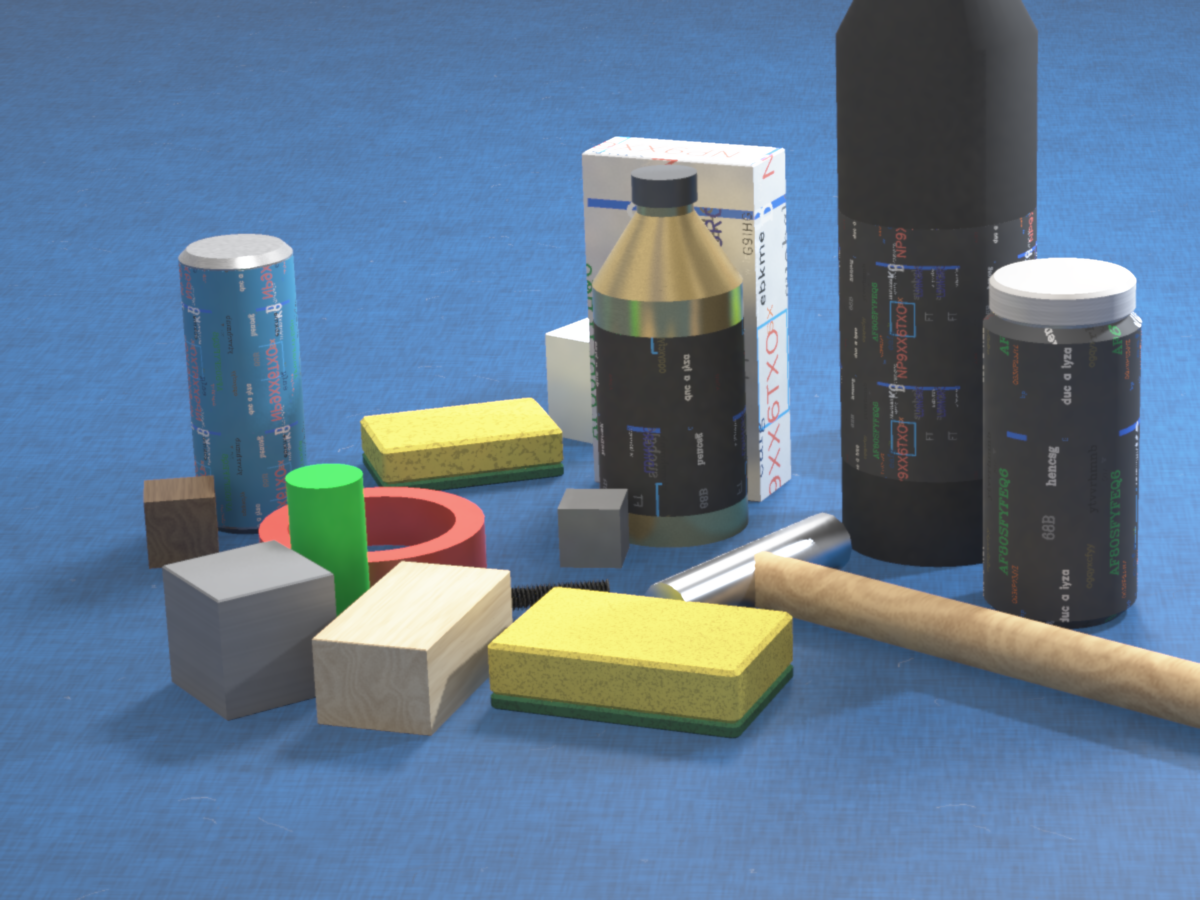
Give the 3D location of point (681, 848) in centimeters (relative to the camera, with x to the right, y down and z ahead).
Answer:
(3.0, 14.4, 115.6)

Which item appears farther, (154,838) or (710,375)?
(710,375)

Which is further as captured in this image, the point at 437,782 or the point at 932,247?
the point at 932,247

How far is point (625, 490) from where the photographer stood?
4.771ft

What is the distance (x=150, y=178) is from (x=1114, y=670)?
44.61 inches

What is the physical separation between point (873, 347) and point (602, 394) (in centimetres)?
13.3

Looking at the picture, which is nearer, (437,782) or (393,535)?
(437,782)

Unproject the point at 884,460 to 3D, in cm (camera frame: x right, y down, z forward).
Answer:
(12.6, 0.5, 141.9)

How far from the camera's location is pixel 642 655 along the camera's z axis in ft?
4.133

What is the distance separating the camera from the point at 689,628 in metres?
1.286

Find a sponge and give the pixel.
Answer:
(462, 446)

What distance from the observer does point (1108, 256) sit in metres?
1.926

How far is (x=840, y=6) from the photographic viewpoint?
275.6cm

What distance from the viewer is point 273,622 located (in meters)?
1.285

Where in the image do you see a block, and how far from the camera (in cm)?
(180,519), 145.5 cm

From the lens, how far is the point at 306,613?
129.2 centimetres

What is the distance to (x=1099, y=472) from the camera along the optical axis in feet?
4.335

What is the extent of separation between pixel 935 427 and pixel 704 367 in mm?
110

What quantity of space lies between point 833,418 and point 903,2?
1.079ft
